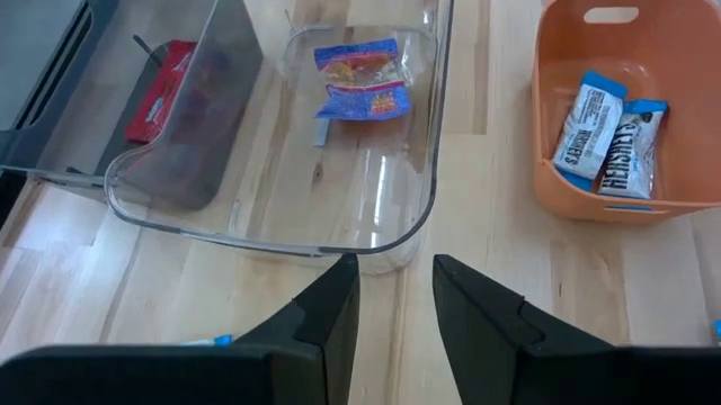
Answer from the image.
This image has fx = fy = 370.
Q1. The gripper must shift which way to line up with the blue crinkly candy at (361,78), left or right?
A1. Left.

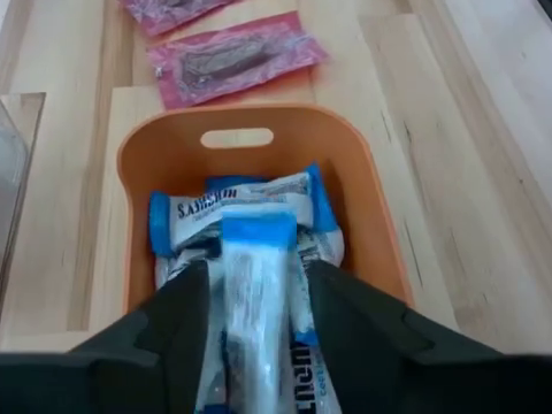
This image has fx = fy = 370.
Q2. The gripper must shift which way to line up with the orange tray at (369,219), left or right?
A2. Right.

